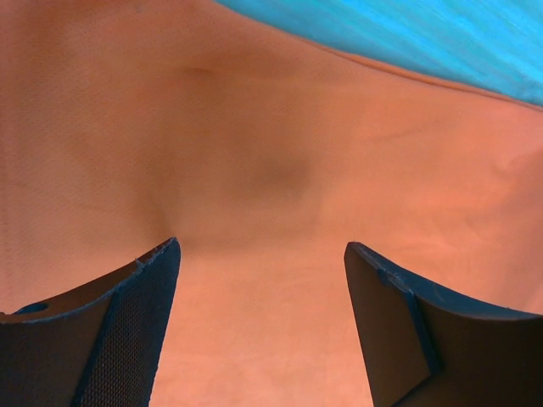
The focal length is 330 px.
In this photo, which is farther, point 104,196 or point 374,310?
point 104,196

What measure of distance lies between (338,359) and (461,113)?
187 millimetres

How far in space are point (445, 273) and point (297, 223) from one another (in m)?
0.136

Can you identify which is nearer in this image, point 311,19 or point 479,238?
point 311,19

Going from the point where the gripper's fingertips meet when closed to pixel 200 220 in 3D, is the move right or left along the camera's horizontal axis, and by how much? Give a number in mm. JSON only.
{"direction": "left", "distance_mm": 32}

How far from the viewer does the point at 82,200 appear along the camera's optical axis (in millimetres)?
142

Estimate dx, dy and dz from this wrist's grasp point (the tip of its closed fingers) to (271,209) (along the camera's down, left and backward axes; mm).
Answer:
(-16, -3, -24)

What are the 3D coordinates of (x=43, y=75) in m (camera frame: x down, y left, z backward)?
(-0.047, 0.083, -0.120)

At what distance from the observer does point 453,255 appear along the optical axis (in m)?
0.239

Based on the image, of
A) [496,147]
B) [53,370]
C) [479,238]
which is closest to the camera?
[53,370]

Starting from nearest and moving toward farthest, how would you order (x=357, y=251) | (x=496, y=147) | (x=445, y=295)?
(x=445, y=295) < (x=357, y=251) < (x=496, y=147)

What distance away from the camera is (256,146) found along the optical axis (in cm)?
15.7

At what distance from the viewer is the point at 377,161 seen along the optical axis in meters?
0.183

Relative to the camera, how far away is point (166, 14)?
124 mm

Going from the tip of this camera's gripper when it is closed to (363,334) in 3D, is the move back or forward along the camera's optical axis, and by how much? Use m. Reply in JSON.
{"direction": "back", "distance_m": 0.028}

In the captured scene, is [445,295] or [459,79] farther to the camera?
[459,79]

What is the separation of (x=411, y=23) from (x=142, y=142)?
0.135 meters

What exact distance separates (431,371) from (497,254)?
23.1 cm

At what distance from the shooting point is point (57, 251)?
14.7cm

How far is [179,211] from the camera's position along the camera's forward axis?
6.22 inches

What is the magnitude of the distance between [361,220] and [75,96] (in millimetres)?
154

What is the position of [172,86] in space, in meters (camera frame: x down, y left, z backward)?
(-0.048, 0.041, -0.135)

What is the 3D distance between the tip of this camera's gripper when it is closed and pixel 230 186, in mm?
34

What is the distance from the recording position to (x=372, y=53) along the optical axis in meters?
0.156

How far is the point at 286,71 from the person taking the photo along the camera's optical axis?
0.147 m

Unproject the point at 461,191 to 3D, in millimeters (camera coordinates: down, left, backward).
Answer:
(-9, -123, -214)

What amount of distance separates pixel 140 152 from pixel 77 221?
4.2 centimetres
